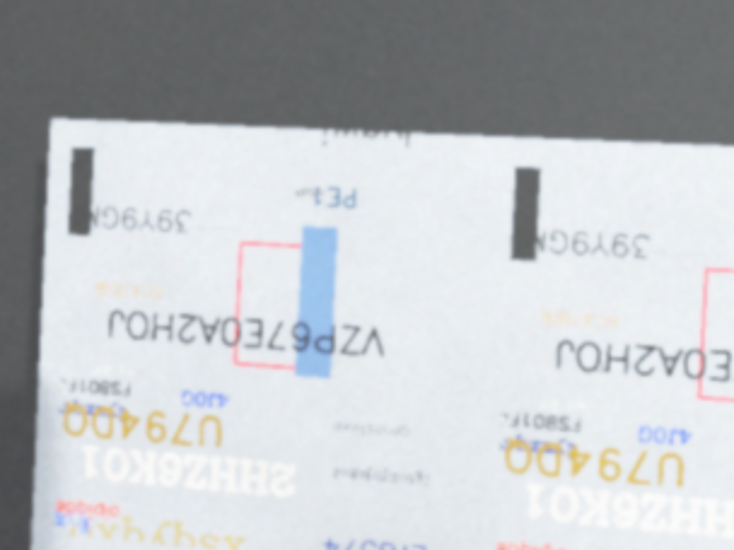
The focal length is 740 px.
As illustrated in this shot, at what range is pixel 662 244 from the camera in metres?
0.151

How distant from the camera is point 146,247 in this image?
0.175 m

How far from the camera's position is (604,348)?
0.155m

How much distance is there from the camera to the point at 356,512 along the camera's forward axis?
16.8 cm

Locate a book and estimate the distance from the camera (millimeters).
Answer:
(394, 406), 165 millimeters

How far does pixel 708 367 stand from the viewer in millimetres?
150
